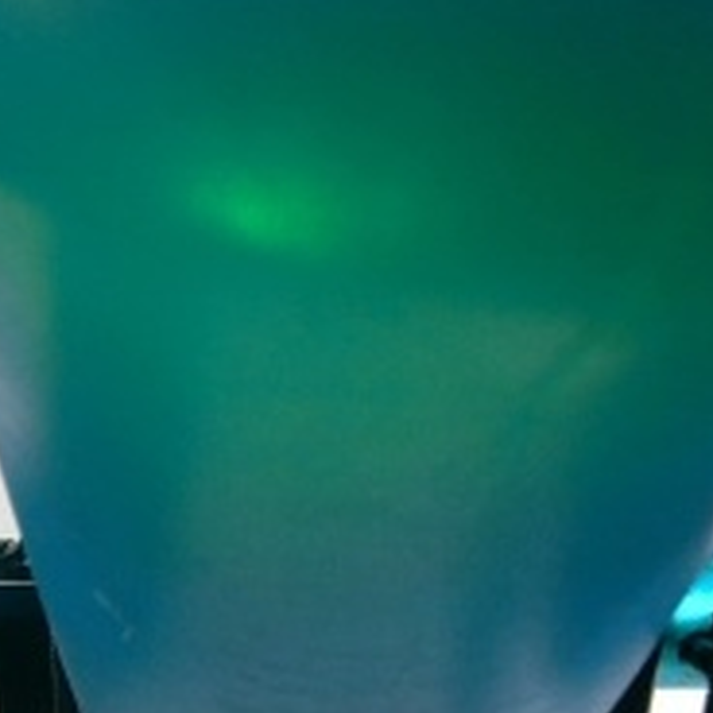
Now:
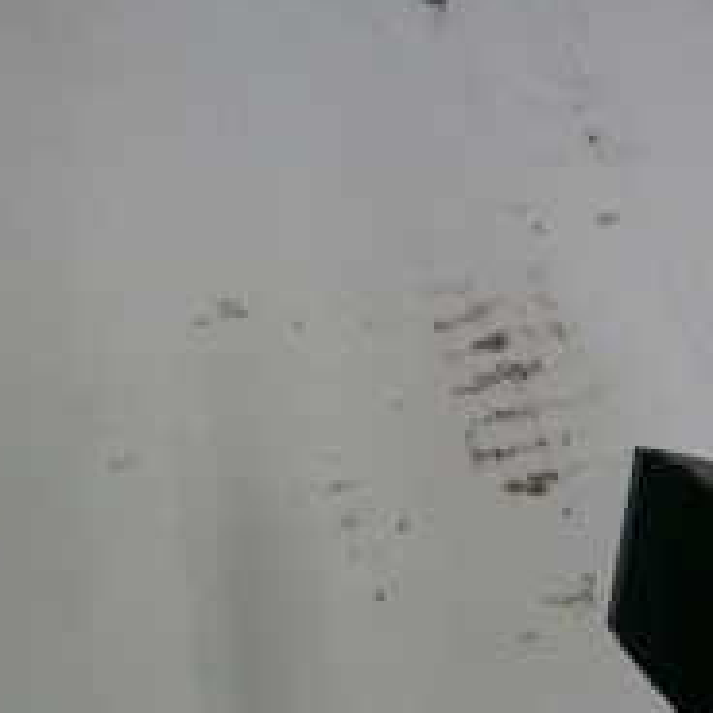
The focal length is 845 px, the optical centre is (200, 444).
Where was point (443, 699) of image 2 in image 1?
out of view
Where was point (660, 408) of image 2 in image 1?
out of view
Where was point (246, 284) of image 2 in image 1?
hidden
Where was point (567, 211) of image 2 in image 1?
hidden
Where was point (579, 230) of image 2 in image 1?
hidden
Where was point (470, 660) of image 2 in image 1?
out of view
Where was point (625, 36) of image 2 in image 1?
hidden
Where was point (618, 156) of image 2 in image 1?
hidden
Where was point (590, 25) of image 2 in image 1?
hidden
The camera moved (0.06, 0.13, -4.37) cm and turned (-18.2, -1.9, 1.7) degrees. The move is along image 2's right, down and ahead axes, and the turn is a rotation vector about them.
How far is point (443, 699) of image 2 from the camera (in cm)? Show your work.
Match in image 1: out of view, so can't triangulate
Depth by eye ≈ 22.4 cm
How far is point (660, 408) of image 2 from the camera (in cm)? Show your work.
Match in image 1: out of view, so can't triangulate
Depth by eye ≈ 24.9 cm
